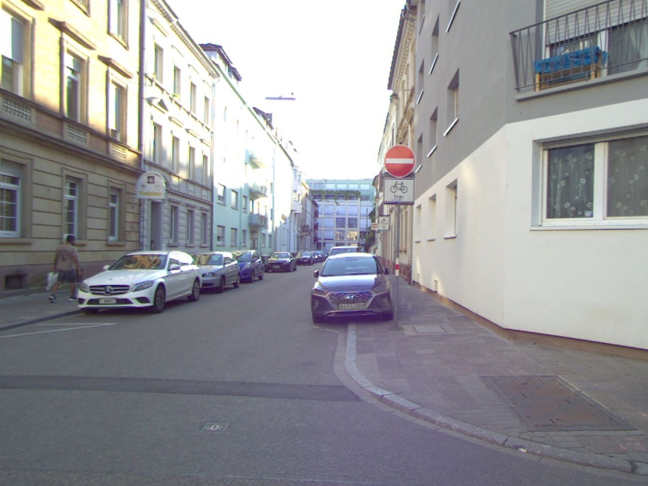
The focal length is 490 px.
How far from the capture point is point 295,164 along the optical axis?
7061 cm

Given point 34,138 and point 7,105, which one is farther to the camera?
point 34,138

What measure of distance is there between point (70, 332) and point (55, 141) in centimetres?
899

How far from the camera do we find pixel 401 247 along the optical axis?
83.7 feet

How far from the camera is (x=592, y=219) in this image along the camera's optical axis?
696 centimetres

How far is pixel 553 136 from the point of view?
7378 mm

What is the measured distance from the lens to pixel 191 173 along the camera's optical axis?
2885 centimetres

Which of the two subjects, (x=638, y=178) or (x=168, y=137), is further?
(x=168, y=137)

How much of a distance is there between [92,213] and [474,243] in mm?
14290

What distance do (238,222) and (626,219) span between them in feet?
116

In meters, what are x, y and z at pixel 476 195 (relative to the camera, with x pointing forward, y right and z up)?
(9.31, 2.96, 0.89)

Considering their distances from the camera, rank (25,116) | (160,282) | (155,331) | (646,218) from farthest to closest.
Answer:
(25,116) → (160,282) → (155,331) → (646,218)

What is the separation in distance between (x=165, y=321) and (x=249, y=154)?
3470cm

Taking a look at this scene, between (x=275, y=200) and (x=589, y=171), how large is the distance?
5239 centimetres

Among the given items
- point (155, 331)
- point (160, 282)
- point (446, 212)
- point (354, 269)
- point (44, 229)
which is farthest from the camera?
point (44, 229)

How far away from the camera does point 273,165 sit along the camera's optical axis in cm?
5568

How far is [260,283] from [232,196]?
20333mm

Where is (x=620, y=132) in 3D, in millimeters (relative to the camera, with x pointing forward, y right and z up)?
(6718, 4223, 1511)

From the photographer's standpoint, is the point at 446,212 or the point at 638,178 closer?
the point at 638,178

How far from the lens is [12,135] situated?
14031mm

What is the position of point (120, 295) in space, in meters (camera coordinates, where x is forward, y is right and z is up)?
(11.32, -4.56, -1.13)

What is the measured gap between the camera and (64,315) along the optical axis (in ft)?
36.6

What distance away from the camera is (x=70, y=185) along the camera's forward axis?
17.3 metres
